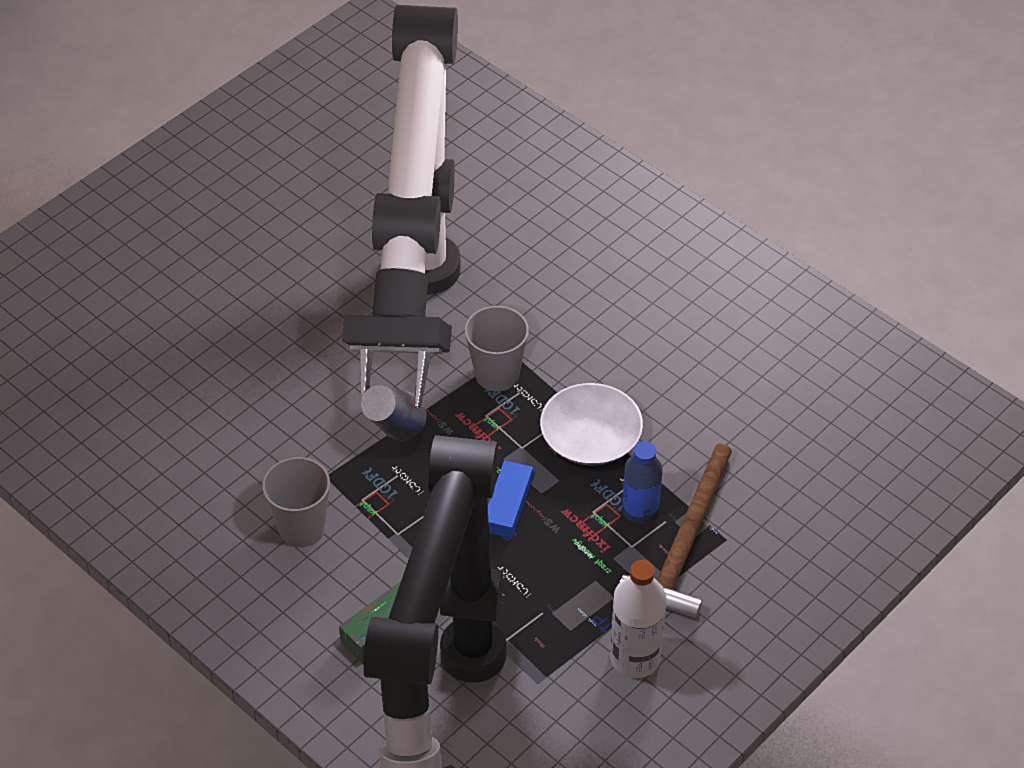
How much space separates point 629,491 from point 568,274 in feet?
1.540

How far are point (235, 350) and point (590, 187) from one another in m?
0.630

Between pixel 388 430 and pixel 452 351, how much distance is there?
0.314 meters

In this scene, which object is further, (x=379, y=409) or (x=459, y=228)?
(x=459, y=228)

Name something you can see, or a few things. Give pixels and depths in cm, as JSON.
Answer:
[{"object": "hammer", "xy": [690, 533], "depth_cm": 287.7}, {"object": "cup", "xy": [496, 346], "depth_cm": 308.8}]

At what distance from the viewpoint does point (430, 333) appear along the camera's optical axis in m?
2.813

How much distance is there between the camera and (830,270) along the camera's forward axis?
13.902 feet

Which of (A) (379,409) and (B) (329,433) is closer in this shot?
(A) (379,409)

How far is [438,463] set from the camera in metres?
2.383

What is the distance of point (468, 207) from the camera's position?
330.5 centimetres

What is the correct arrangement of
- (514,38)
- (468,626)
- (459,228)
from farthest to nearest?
(514,38)
(459,228)
(468,626)

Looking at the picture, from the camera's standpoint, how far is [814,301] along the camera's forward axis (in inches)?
125.16

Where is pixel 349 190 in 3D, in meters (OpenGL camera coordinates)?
(-0.256, 0.305, -3.329)

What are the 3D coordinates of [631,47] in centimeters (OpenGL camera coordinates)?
(26.4, 74.3, -466.3)

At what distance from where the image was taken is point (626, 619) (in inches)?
104.79

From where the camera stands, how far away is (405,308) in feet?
9.275

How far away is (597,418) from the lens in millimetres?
3030

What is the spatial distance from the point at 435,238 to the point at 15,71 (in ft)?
6.788
